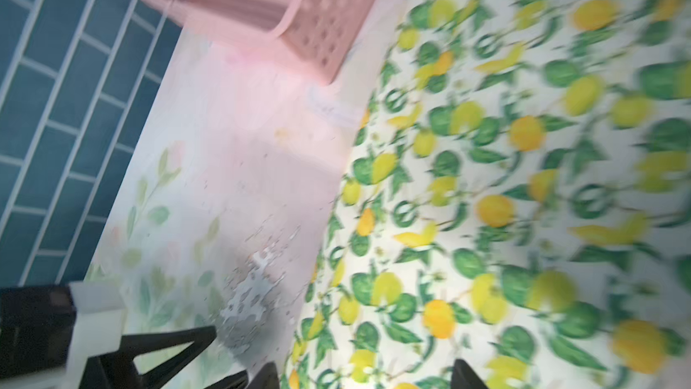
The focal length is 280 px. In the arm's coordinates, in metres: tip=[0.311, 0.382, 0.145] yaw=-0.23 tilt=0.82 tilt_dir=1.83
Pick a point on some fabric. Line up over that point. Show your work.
Fabric: pixel (537, 239)
Spot straight below the gripper: (430, 330)
Error right in the image ≈ 0.068 m
Error up in the image ≈ 0.053 m
Image right, in the arm's axes = (cos(yaw), sin(yaw)) = (cos(-0.23), sin(-0.23)) = (0.974, -0.228)
Image up, in the arm's axes = (-sin(yaw), cos(yaw)) = (0.228, 0.974)
Move = error right × image right + error up × image up = 0.068 × (0.974, -0.228) + 0.053 × (0.228, 0.974) = (0.078, 0.036) m
New position = tip + move = (0.311, 0.382) + (0.078, 0.036) = (0.389, 0.418) m
Distance to move = √(0.078² + 0.036²) = 0.086 m
Lined up before the move (within 0.02 m)? 0.086 ≥ 0.02, so no
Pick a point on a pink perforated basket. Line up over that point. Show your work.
Pink perforated basket: pixel (291, 31)
Spot straight below the gripper: (430, 330)
Error right in the image ≈ -0.082 m
Error up in the image ≈ 0.209 m
Image right, in the arm's axes = (cos(yaw), sin(yaw)) = (cos(-0.23), sin(-0.23)) = (0.974, -0.228)
Image up, in the arm's axes = (-sin(yaw), cos(yaw)) = (0.228, 0.974)
Move = error right × image right + error up × image up = -0.082 × (0.974, -0.228) + 0.209 × (0.228, 0.974) = (-0.032, 0.222) m
New position = tip + move = (0.311, 0.382) + (-0.032, 0.222) = (0.279, 0.604) m
Distance to move = √((-0.032)² + 0.222²) = 0.224 m
Lined up before the move (within 0.02 m)? 0.224 ≥ 0.02, so no
